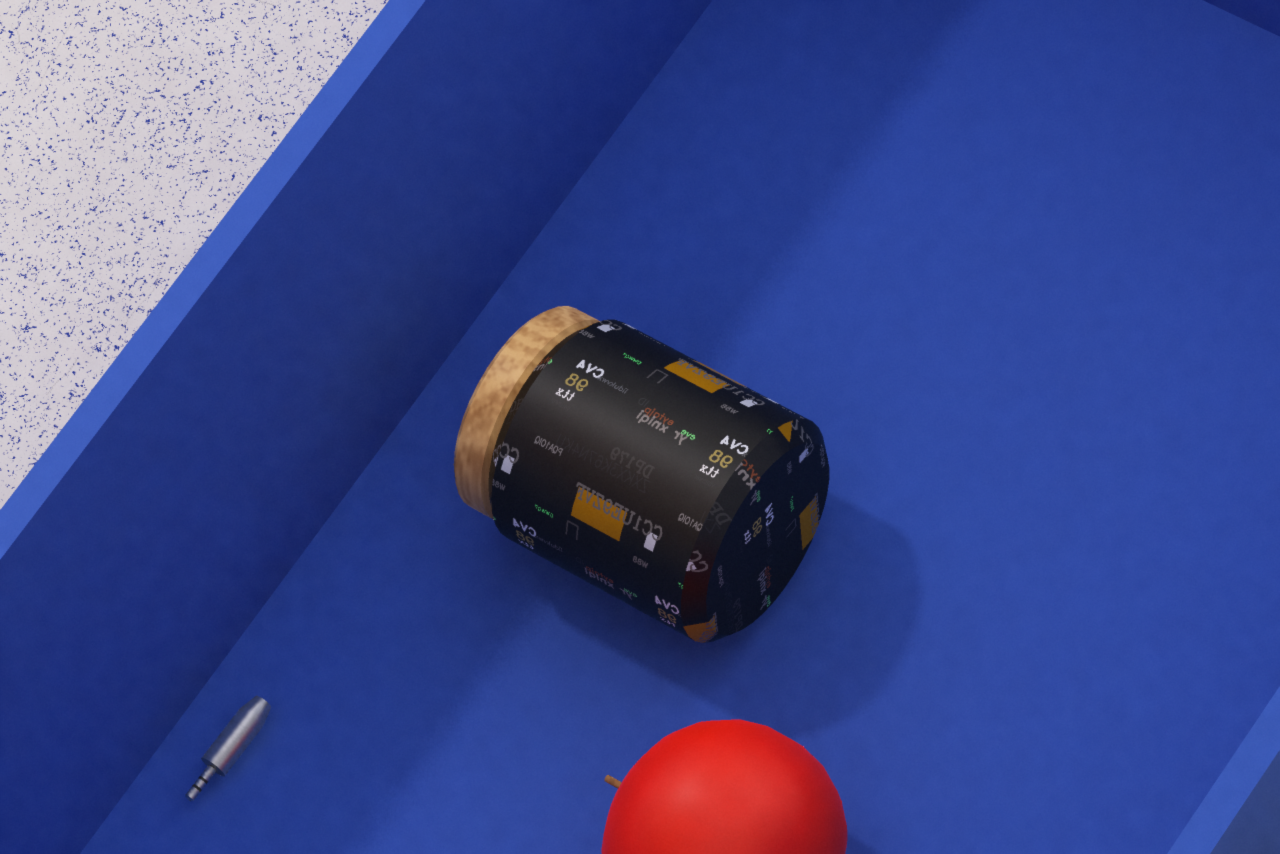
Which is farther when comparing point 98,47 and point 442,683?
point 98,47

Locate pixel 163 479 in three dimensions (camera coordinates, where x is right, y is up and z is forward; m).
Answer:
(-0.157, -0.017, 1.919)

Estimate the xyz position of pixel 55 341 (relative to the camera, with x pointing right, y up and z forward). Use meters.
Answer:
(-0.210, 0.031, 2.090)

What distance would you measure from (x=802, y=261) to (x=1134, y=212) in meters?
0.118

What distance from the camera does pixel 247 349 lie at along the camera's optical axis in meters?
1.928

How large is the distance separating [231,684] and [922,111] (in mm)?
319

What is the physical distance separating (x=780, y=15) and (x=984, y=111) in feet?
0.287

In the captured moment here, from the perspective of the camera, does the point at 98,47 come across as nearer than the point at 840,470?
No

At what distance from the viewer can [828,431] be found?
6.595 ft

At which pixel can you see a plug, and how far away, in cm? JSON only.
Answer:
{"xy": [231, 742], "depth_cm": 198.6}

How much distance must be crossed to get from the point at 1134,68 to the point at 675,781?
346 mm

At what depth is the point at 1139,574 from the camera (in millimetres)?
1962

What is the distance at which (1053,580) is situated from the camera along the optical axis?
196.7 centimetres

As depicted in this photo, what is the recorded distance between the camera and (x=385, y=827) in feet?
6.464

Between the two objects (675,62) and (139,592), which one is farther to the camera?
(675,62)

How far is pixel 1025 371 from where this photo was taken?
2007 millimetres

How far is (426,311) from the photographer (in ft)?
6.639

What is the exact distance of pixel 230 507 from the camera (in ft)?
6.453
